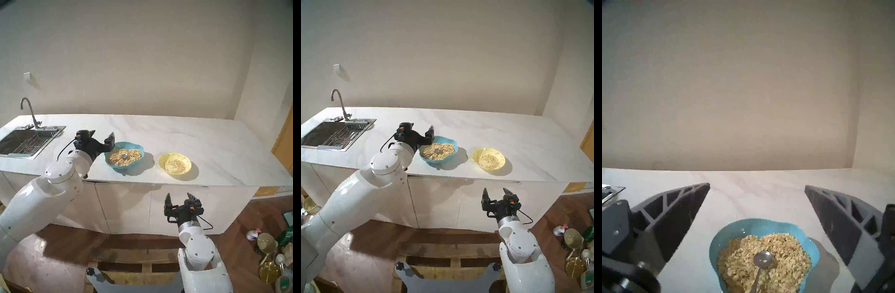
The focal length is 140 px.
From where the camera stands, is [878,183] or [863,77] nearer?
[878,183]

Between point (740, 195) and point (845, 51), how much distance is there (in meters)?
1.43

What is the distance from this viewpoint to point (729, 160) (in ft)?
3.48

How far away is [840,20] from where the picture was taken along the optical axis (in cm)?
99.4

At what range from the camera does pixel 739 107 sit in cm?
100.4

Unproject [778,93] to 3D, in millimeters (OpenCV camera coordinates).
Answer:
(219, -389, 1033)

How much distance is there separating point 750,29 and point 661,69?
0.67m

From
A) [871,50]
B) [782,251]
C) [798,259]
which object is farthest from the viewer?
[871,50]

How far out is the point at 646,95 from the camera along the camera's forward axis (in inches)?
34.89

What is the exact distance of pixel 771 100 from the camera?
1.03 meters

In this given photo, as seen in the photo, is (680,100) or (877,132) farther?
(877,132)

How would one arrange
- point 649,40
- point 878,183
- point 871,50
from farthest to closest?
point 871,50, point 649,40, point 878,183

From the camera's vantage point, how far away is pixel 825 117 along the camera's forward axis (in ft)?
3.71

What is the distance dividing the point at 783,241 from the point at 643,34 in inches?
54.29

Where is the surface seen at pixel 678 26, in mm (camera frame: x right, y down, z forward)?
(-485, -812, 838)

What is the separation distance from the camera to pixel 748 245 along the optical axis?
34.4 centimetres

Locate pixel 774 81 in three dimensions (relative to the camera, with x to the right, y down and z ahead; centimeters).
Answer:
(18.3, -47.3, 101.1)

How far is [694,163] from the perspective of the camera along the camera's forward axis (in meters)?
1.02

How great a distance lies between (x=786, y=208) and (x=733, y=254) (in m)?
0.29

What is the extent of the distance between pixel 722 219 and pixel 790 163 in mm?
821

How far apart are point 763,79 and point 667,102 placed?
672 millimetres

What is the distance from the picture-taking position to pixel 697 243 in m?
0.35

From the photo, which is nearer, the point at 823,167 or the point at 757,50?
the point at 757,50
